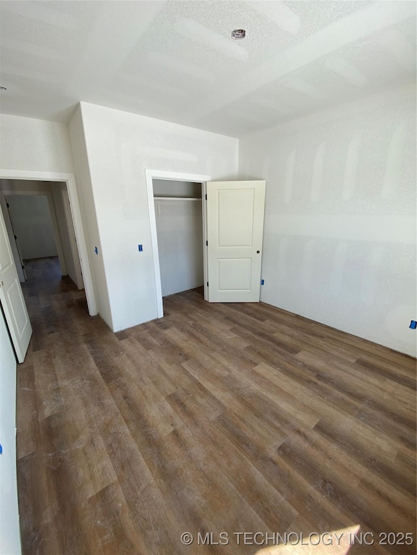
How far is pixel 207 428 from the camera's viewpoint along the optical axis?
170 centimetres

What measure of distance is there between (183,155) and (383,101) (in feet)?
7.53

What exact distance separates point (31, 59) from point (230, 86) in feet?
5.13

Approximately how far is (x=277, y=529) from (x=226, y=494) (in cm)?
30

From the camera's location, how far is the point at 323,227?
9.55 ft

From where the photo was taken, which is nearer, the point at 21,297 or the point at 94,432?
the point at 94,432

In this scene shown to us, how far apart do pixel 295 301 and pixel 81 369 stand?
2.93 metres

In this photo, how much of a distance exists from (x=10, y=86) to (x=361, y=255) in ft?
12.7

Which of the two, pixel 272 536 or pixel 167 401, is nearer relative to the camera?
pixel 272 536

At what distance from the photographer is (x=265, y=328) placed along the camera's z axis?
3096 mm

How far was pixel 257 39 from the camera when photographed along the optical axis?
58.8 inches

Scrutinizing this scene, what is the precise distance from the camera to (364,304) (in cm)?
271

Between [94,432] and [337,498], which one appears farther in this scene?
[94,432]

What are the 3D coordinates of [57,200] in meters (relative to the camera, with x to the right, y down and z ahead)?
(-3.42, -1.74, 5.09)

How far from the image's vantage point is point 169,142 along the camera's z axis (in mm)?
2996

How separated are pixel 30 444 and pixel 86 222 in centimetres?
249

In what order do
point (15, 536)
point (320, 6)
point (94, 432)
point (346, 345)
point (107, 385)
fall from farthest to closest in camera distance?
point (346, 345)
point (107, 385)
point (94, 432)
point (320, 6)
point (15, 536)

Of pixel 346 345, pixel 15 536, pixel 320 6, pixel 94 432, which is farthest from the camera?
pixel 346 345

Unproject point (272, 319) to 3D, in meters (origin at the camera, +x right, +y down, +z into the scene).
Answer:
(0.95, 0.62, 3.34)

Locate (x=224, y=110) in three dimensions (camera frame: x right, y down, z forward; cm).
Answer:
(18, -194, 260)

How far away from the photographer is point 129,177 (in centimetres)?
277

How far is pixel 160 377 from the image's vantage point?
2225 millimetres

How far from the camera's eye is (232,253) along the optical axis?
3.77 m
